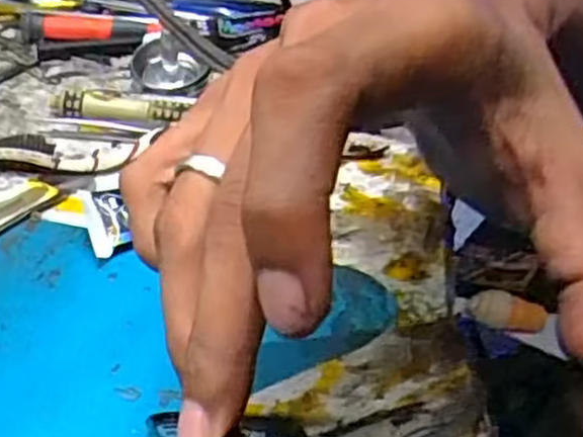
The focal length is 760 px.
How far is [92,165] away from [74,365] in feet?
0.37

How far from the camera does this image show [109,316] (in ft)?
0.92

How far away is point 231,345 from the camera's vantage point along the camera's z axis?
5.86 inches

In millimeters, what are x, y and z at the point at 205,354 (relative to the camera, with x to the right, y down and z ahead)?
(-17, 27, 149)

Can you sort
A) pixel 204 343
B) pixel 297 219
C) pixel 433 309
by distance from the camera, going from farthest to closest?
pixel 433 309 → pixel 204 343 → pixel 297 219

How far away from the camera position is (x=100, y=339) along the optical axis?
0.27m

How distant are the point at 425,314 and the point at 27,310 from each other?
0.486 feet

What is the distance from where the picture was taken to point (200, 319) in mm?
152

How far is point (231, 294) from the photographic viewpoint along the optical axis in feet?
0.50

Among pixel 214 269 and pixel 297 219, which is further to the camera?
pixel 214 269

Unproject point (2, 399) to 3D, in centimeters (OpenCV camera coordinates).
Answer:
(-9.7, 6.1, 24.2)

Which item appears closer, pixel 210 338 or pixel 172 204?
pixel 210 338

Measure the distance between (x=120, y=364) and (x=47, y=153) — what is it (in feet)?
0.40

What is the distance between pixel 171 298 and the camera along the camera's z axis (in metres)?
0.17

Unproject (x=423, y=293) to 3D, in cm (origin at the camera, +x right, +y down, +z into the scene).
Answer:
(4.7, 2.9, 31.3)

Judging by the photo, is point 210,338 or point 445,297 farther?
point 445,297

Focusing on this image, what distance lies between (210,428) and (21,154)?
8.84 inches

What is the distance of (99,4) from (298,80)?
354 mm

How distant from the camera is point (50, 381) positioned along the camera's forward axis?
0.827 ft

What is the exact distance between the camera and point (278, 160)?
0.13 metres

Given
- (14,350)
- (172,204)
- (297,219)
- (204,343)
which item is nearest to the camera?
(297,219)

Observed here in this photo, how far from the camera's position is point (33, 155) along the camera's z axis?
33.2cm
